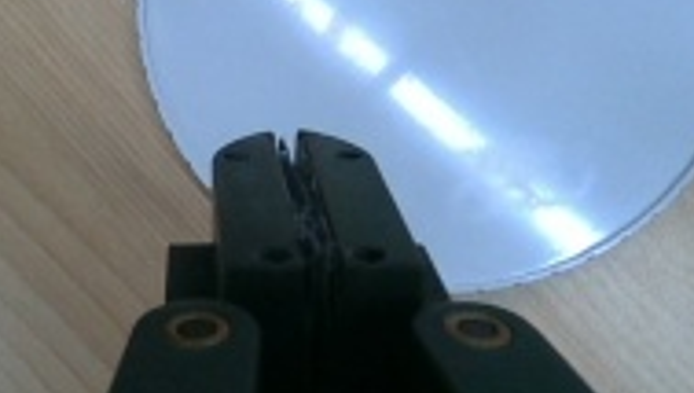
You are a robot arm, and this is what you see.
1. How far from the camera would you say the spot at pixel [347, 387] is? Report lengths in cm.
8.2 centimetres.
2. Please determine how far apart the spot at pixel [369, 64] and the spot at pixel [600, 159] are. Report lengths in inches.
2.6 inches.
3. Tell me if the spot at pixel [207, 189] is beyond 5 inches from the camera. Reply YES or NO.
YES.
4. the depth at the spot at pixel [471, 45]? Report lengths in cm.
22.9 centimetres.
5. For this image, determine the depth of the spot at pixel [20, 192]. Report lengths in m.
0.234 metres.
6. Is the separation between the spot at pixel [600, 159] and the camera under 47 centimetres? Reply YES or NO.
YES.
